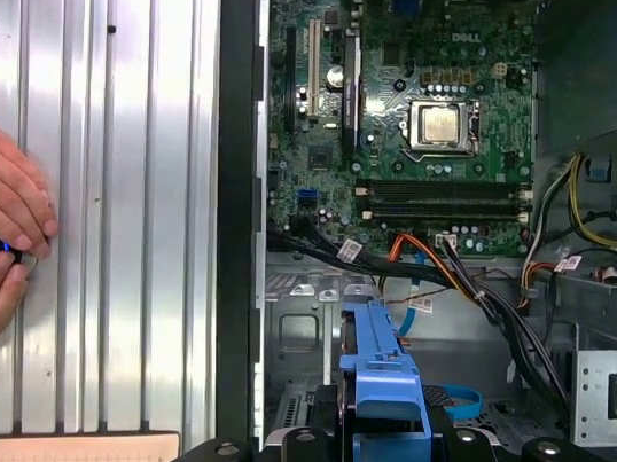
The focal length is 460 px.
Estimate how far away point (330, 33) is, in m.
0.412
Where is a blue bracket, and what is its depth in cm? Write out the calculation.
Pixel: (392, 461)
Opposite edges: (355, 405), (424, 398)
Span in pixels = √((424 - 355)² + (405 - 398)²) = 69 px
Real span ≈ 1.9 cm
Depth = focal length × real span / span in pixels = 460 × 1.9 / 69 = 12.7 cm
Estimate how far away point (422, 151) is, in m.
0.417
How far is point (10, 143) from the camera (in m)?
0.413
